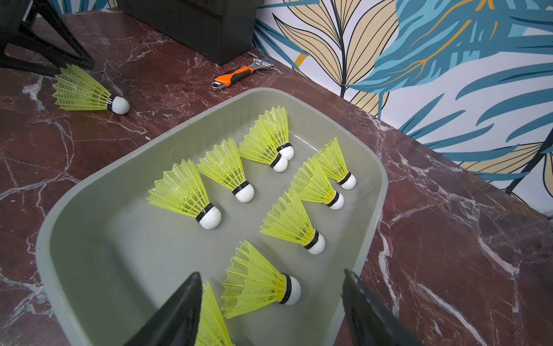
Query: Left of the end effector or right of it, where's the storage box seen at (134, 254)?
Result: Left.
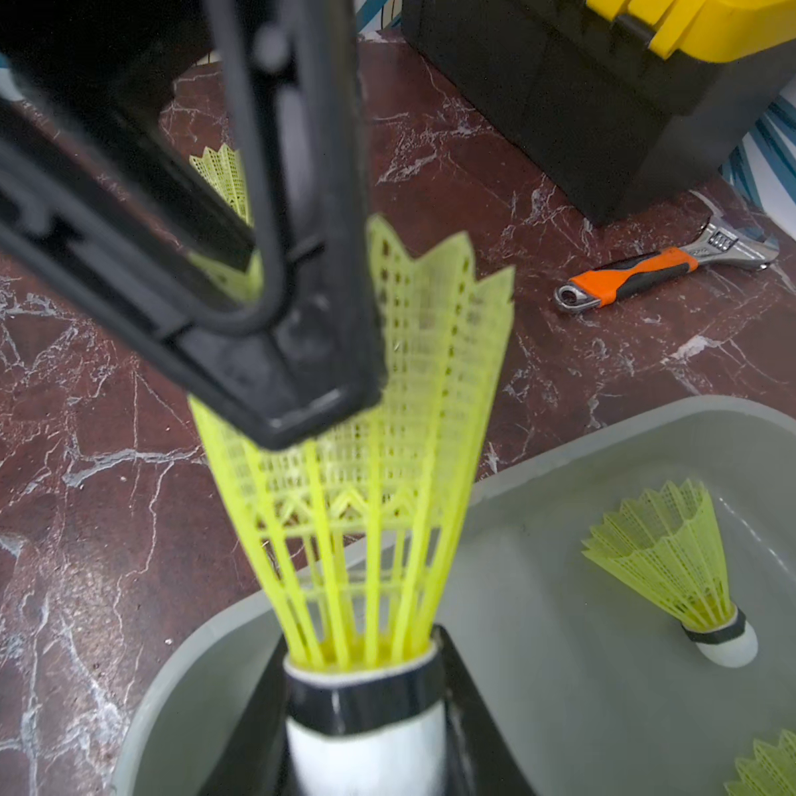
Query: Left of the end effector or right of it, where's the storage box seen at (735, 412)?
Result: Right.
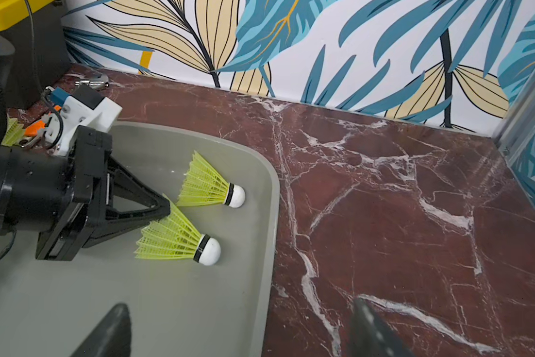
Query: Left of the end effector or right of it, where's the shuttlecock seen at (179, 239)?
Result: Left.
